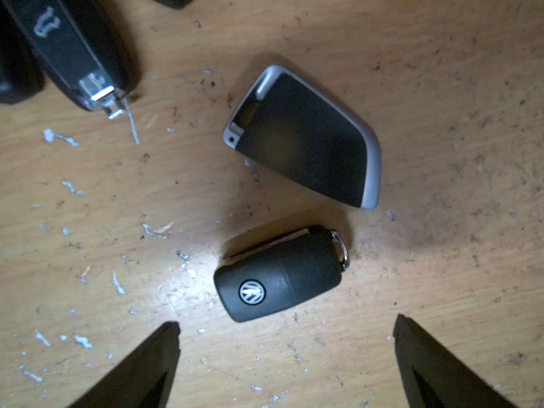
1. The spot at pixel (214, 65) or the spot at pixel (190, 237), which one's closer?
the spot at pixel (214, 65)
